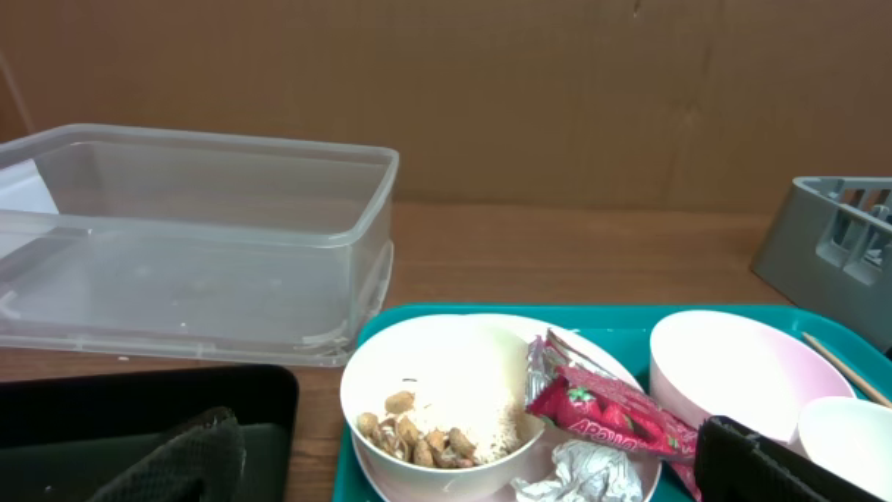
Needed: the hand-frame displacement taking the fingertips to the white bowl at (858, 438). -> 7 inches right; 4 inches down; 3 inches forward
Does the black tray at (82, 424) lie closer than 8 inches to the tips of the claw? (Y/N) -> N
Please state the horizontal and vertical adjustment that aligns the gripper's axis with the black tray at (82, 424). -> 9 inches left; 5 inches down
